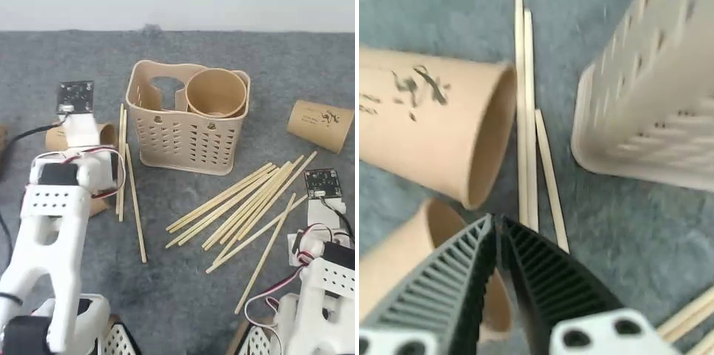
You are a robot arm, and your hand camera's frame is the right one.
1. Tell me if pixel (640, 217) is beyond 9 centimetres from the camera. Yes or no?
yes
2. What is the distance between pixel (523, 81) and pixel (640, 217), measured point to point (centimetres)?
9.7 centimetres
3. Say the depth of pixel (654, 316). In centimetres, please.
18.9 centimetres
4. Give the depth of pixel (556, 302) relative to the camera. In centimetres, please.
8.8 centimetres
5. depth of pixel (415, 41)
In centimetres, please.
17.8 centimetres
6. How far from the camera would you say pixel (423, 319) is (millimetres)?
82 millimetres
